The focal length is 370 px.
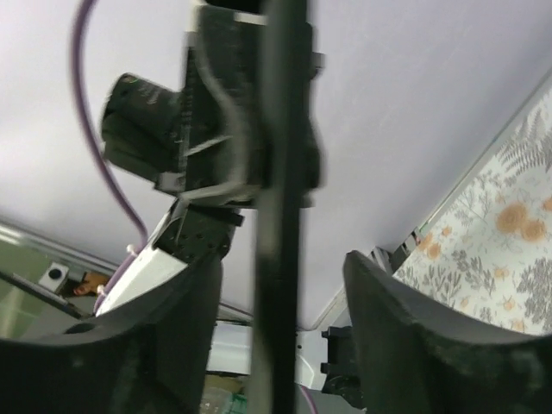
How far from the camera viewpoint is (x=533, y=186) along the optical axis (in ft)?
1.577

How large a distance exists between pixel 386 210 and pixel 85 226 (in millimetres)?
610

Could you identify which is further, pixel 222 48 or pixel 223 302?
pixel 223 302

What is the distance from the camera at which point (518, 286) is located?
43.9cm

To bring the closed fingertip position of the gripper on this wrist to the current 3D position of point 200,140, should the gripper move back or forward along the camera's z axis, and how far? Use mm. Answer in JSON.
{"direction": "forward", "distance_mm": 36}

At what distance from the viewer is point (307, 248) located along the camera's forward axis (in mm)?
791

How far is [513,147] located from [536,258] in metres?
0.190

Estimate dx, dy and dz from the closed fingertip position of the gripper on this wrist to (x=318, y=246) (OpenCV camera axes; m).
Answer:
(0.088, 0.063, 0.639)

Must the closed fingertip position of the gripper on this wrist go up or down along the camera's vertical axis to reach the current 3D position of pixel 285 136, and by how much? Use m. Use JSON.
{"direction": "up", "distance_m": 0.042}

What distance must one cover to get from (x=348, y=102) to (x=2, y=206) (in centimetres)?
69.7

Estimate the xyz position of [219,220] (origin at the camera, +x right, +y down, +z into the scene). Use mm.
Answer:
(-44, 11, 296)

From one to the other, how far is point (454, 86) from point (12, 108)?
0.757m

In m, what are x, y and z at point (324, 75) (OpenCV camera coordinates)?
(0.081, -0.218, 0.618)

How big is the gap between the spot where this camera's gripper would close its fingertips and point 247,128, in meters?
0.053

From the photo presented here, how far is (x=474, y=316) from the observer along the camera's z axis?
1.576 ft

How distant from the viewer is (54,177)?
2.330ft

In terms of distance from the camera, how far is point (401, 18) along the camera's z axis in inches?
22.68

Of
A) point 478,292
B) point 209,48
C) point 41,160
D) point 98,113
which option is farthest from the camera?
point 41,160

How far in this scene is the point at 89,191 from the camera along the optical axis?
72.3 cm

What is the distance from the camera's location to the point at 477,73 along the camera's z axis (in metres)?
0.614

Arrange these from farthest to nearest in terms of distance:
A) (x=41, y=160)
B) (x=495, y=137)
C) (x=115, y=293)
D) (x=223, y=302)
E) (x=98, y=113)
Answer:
(x=223, y=302), (x=41, y=160), (x=98, y=113), (x=495, y=137), (x=115, y=293)

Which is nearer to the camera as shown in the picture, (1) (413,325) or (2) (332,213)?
(1) (413,325)

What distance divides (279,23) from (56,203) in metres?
0.757

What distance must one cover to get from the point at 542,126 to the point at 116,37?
64.7 cm

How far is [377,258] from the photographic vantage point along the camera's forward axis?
762 millimetres

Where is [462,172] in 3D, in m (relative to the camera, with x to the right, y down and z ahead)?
(0.333, -0.061, 0.656)
